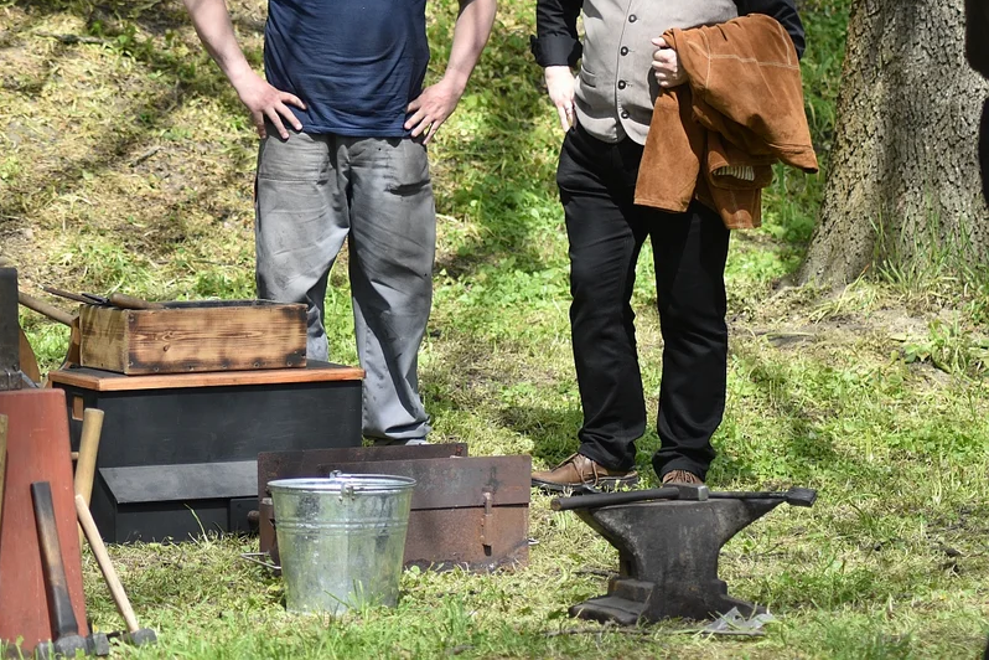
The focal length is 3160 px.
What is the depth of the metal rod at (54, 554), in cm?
732.4
